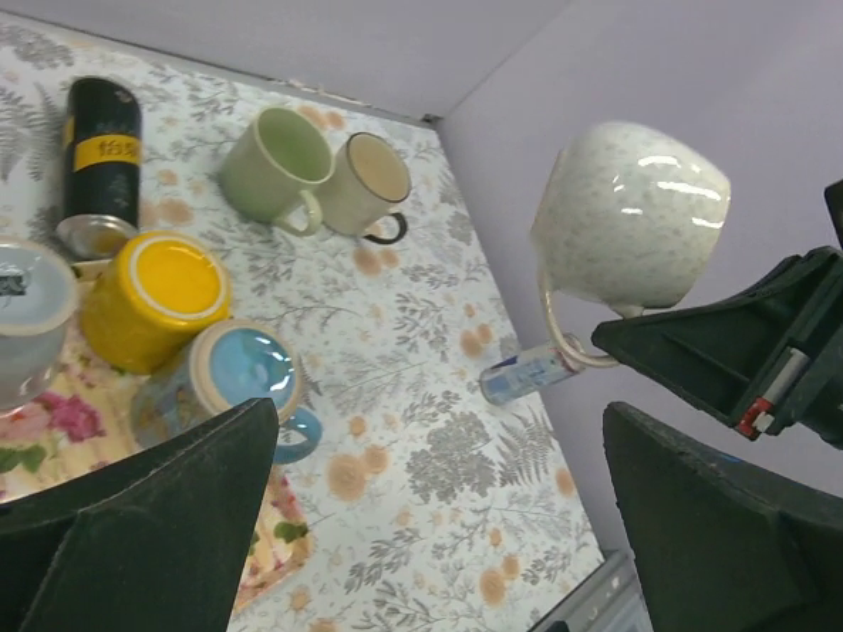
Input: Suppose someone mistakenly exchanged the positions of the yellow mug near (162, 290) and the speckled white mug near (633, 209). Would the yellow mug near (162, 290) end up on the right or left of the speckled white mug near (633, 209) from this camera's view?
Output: Right.
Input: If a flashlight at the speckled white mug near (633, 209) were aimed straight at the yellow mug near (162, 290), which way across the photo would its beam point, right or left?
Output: Left.
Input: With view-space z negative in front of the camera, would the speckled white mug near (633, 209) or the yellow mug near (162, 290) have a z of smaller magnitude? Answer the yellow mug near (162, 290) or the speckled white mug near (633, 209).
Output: The speckled white mug.
